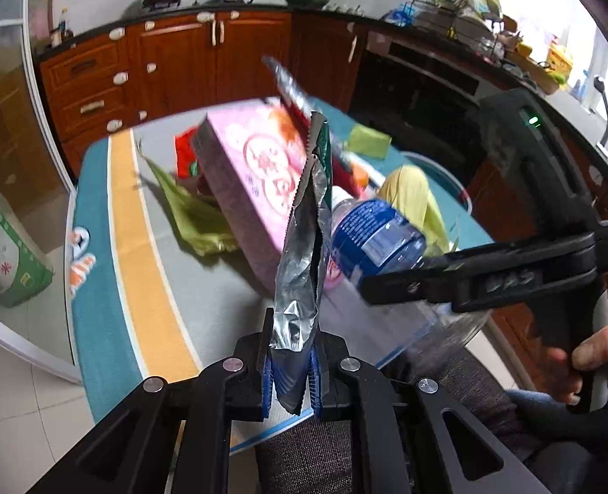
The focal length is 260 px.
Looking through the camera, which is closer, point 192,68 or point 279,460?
point 279,460

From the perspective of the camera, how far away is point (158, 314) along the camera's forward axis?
0.699 ft

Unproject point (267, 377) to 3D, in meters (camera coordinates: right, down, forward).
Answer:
(-0.011, 0.042, 0.075)

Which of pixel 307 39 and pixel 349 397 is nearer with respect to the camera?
pixel 349 397

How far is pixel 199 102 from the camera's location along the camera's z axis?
108.1cm

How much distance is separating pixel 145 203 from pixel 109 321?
172mm

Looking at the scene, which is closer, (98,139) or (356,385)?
(356,385)

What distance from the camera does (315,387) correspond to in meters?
0.072

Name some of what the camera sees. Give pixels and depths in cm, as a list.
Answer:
- pink box (254, 181): 19.5 cm
- bottle (375, 235): 13.7 cm
- striped table (137, 248): 25.4 cm
- teal bin (449, 181): 60.0 cm

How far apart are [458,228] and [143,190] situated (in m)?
0.492

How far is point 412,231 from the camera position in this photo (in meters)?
0.141

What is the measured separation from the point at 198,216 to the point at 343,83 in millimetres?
1005

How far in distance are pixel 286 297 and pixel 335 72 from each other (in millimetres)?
1196

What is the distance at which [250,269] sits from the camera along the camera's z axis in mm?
263

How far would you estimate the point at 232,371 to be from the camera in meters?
0.070

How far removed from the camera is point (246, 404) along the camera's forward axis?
0.061 meters

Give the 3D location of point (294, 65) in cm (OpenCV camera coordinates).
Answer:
(-3.5, -98.6, 114.0)

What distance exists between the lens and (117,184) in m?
0.315
